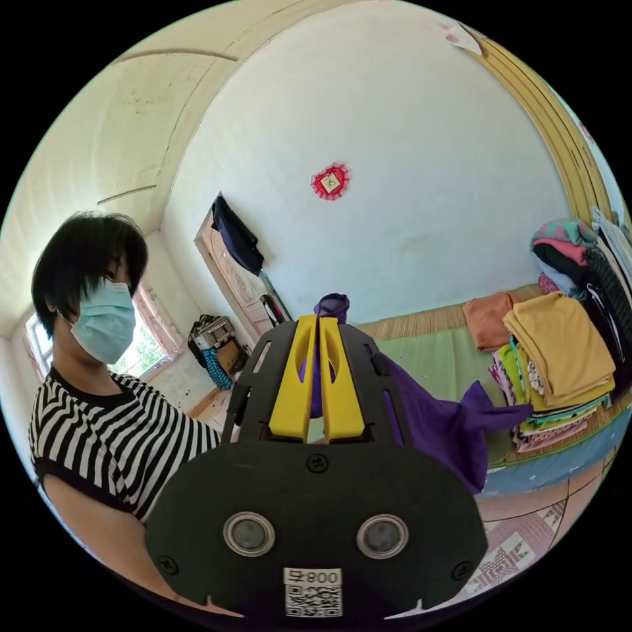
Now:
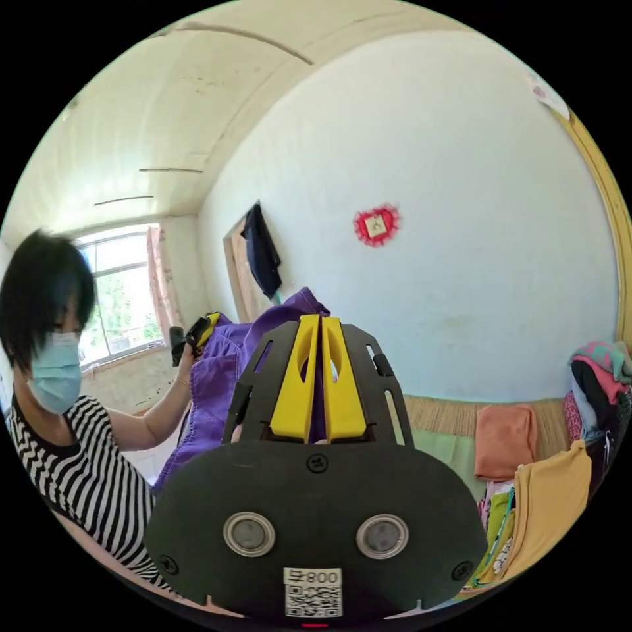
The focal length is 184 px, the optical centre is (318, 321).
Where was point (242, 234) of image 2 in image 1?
[214, 227]
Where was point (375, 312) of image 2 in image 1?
[351, 253]
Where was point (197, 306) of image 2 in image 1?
[188, 312]
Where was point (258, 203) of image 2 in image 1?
[220, 195]
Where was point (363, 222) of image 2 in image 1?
[320, 183]
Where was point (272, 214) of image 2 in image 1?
[236, 200]
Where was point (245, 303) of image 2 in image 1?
[233, 291]
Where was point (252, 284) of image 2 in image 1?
[235, 269]
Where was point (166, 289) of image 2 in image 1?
[154, 307]
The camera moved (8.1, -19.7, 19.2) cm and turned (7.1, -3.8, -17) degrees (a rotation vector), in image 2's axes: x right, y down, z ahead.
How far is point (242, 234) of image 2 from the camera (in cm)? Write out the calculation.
Same point in image 1: (214, 227)
Lens distortion: too large to triangulate
Depth by eye ≈ 180.9 cm
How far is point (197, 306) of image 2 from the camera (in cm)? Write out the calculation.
Same point in image 1: (188, 312)
Lens distortion: too large to triangulate
Depth by eye ≈ 325.2 cm
